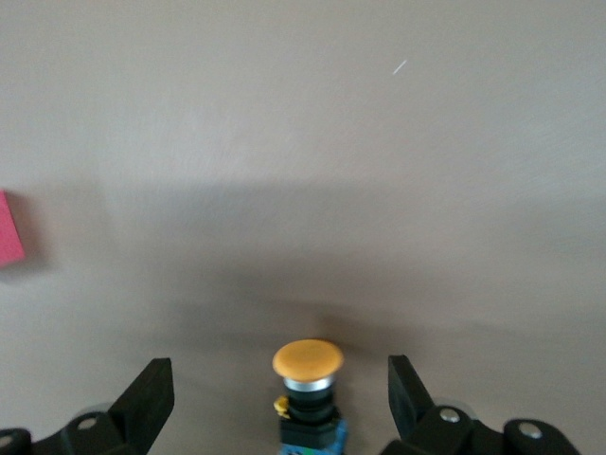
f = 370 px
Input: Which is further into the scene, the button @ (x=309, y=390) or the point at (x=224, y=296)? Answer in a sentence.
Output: My answer is the point at (x=224, y=296).
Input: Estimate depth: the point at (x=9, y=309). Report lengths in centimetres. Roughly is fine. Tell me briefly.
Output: About 31 cm from the camera.
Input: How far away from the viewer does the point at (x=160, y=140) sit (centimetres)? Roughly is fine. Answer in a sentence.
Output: I'd say 24 cm.
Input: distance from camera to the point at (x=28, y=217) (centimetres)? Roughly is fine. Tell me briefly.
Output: About 29 cm.
